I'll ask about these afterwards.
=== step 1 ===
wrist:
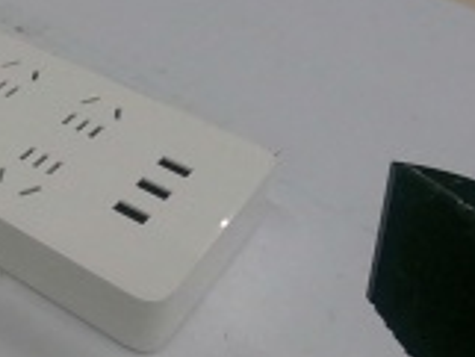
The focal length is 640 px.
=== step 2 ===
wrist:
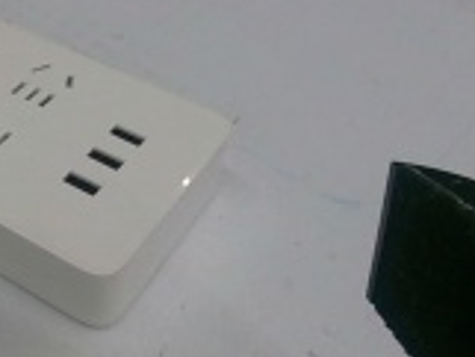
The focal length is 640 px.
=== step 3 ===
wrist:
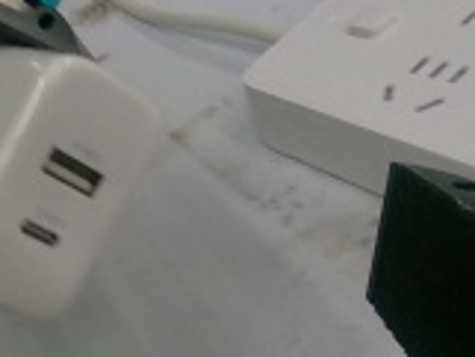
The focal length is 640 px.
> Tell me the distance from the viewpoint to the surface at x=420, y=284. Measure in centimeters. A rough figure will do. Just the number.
11
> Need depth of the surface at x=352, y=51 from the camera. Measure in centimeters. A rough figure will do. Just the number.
24
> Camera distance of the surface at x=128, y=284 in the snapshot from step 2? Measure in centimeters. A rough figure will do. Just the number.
20
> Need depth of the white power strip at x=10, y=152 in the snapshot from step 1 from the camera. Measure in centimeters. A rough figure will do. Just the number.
23
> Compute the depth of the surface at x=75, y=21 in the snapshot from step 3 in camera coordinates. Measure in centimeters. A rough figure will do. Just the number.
38
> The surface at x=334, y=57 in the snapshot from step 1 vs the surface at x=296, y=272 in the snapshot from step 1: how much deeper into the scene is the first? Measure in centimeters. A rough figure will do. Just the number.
11
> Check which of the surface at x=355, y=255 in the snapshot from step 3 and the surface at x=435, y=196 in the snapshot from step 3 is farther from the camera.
surface at x=355, y=255 in the snapshot from step 3
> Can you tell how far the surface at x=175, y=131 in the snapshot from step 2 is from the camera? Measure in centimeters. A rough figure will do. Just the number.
23
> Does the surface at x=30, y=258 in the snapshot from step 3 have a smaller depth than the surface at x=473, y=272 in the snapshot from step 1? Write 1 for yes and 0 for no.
0
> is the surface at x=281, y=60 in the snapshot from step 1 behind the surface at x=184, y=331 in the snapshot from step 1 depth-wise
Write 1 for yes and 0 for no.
1
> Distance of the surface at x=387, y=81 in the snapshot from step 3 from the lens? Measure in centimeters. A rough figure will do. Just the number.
22
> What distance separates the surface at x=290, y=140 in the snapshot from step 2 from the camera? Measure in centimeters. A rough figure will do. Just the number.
28
